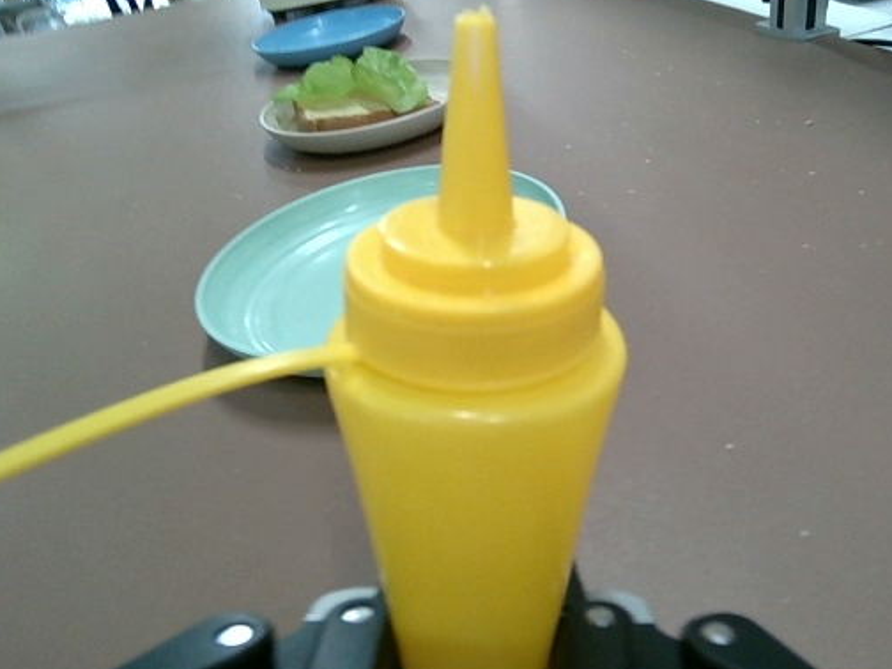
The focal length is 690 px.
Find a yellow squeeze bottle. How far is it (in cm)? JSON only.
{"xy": [475, 393], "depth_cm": 7.5}
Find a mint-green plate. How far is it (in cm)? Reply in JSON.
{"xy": [271, 291], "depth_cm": 38.2}
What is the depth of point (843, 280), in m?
0.330
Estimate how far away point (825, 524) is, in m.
0.222
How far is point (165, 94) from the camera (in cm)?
82.0
